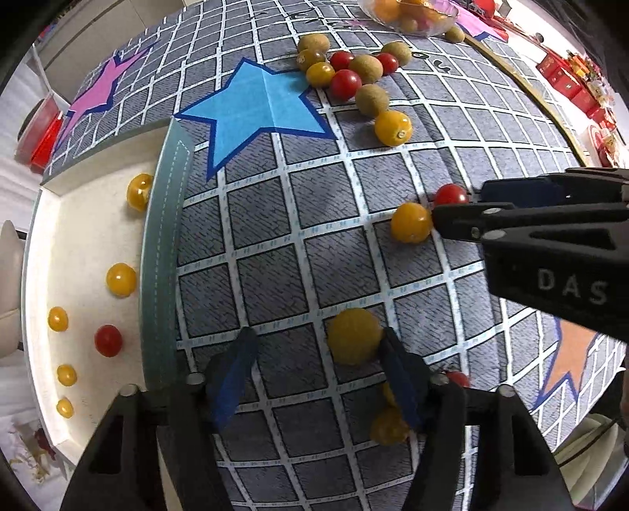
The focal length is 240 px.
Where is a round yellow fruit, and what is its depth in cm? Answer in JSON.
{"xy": [354, 335], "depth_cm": 10.5}
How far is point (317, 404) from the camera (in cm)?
11.9
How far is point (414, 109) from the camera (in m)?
0.14
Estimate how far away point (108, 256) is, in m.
0.13
